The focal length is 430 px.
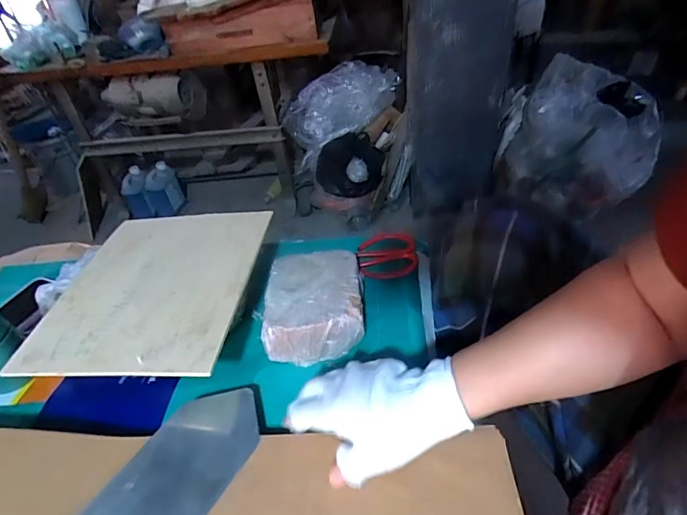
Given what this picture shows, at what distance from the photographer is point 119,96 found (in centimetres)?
172.8

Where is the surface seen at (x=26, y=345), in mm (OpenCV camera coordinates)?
(-351, 98, 476)

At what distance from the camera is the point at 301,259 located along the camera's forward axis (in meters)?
0.58

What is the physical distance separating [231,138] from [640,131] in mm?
1521

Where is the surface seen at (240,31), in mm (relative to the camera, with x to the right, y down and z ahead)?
(-370, -814, 1559)

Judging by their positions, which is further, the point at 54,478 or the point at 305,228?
the point at 305,228

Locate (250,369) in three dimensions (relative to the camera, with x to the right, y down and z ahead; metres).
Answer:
(-0.111, 0.135, 0.513)

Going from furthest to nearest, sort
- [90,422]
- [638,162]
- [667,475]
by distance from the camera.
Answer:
[638,162]
[90,422]
[667,475]

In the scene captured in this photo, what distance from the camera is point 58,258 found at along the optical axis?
2.512ft

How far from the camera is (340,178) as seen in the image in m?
1.83

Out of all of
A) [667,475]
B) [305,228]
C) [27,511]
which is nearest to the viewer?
[667,475]

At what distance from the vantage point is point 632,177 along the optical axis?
1.34m

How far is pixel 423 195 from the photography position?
165.4cm

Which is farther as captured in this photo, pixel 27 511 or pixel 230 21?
pixel 230 21

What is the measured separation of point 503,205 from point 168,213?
76.34 inches

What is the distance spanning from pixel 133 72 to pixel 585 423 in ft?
5.97

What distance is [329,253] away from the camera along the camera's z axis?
57.6cm

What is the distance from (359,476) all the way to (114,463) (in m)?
0.24

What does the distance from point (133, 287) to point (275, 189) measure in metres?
1.61

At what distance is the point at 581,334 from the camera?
32.6 cm

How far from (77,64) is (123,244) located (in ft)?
4.59

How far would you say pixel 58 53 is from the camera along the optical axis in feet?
5.42

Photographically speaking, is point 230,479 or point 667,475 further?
point 230,479
